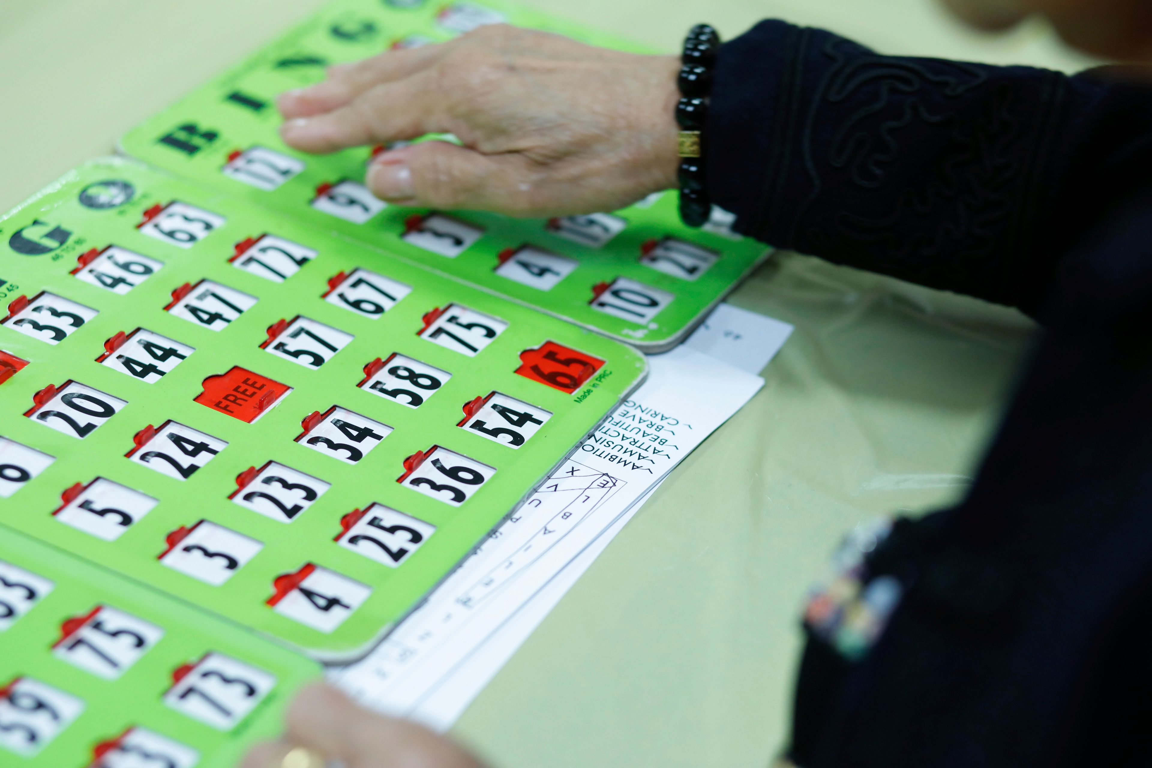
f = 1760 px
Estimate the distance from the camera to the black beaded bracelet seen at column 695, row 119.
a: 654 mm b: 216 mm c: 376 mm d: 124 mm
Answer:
a
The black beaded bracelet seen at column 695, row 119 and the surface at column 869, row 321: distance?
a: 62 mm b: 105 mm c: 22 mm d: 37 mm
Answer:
b
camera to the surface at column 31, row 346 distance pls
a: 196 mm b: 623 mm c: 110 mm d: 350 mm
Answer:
b
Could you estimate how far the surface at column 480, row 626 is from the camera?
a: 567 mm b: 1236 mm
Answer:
a
